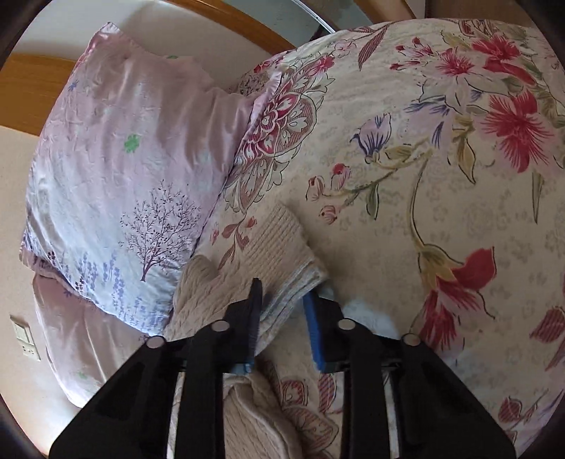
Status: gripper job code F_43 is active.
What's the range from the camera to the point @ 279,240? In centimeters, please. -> 13.5 centimeters or so.
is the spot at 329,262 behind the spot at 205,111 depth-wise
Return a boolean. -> False
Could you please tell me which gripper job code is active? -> F_43
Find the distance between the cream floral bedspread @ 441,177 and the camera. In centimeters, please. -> Approximately 7.8 centimeters.
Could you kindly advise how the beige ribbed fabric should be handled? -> Grip gently, without snagging it.
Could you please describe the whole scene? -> A dark gripper is reaching toward a beige, ribbed piece of fabric lying on a surface covered with cream floral cloth. Pillows with printed designs lie at the left, and part of a pale wall is visible beyond them.
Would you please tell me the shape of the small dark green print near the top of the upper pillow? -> It is shaped like a clover.
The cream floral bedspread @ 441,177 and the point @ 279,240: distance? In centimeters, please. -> Best guess: 9.9 centimeters.
